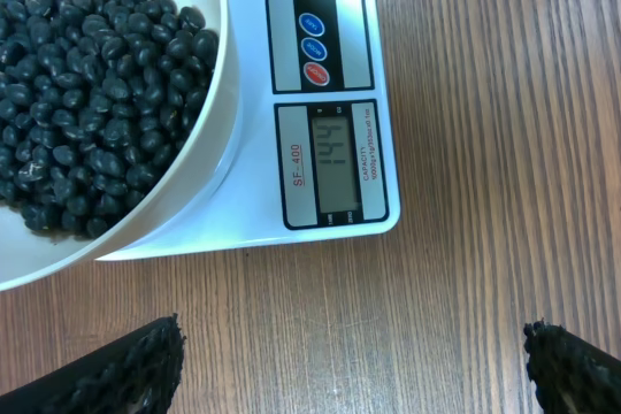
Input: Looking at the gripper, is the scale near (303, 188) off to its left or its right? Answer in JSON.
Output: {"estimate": "left"}
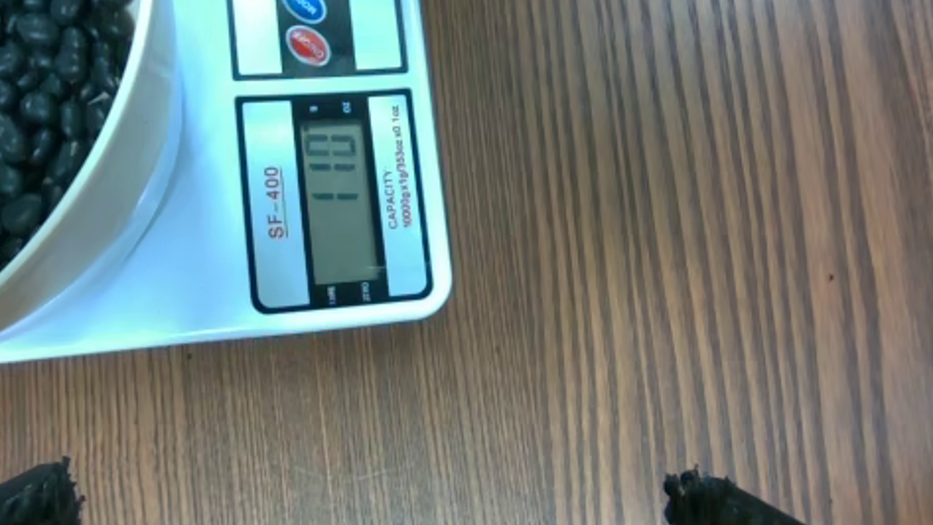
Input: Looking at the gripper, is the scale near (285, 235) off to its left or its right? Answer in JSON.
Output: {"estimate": "left"}
